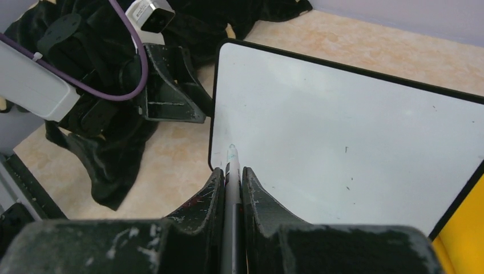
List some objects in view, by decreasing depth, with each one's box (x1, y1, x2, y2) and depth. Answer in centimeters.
black cloth: [5, 0, 312, 210]; 42.9 cm
yellow plastic object: [433, 236, 455, 274]; 28.9 cm

